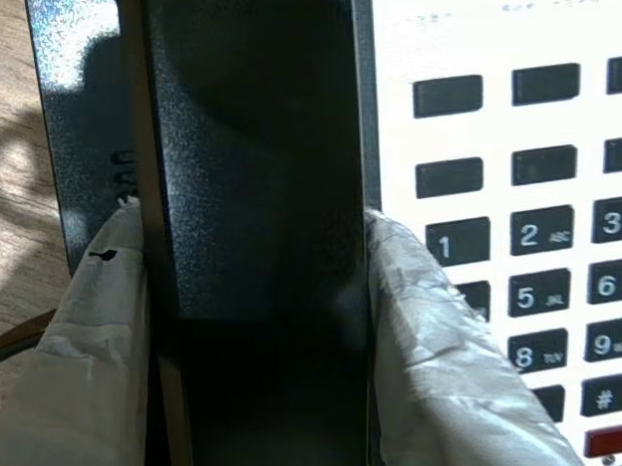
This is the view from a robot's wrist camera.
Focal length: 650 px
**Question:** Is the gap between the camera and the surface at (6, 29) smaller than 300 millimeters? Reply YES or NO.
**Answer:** YES.

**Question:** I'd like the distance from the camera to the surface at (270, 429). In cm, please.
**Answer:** Around 9.1 centimeters.

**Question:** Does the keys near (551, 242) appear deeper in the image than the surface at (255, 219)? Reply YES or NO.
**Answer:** YES.

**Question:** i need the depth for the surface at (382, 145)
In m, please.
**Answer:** Around 0.152 meters.

